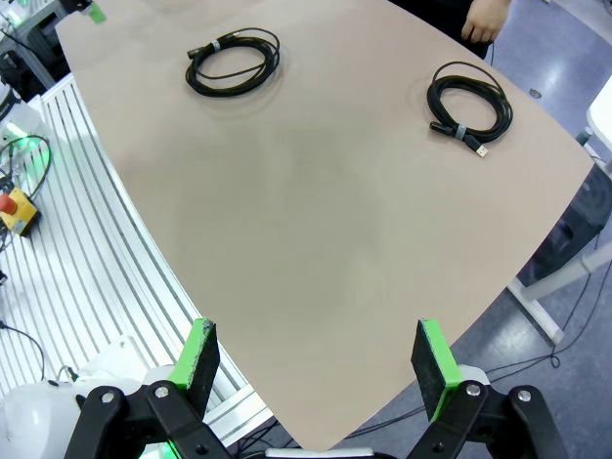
Quick one: the spot at pixel (156,317) nearer the lens than the spot at pixel (451,206)? no
Depth reading at the spot at pixel (575,224) in centimetres? 92.3
what depth is the spot at pixel (53,370) at
Report lengths in centimetres. 50.4
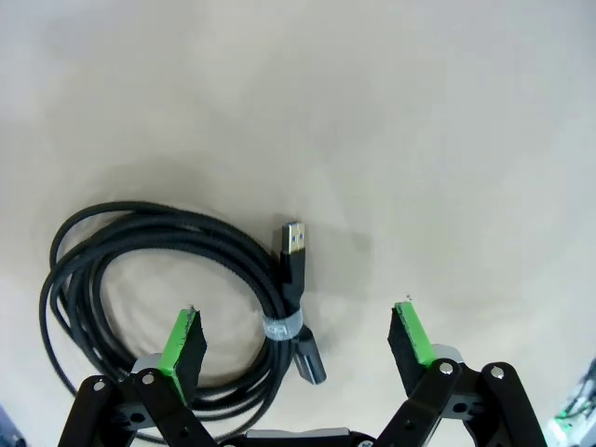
Quick one: the spot at pixel (271,427) nearer the lens than the spot at pixel (200,239)? no
Depth reading at the spot at pixel (265,433) in centimetres? 7.5
what depth is the spot at pixel (148,33) at
Report lengths in centimetres. 11.7
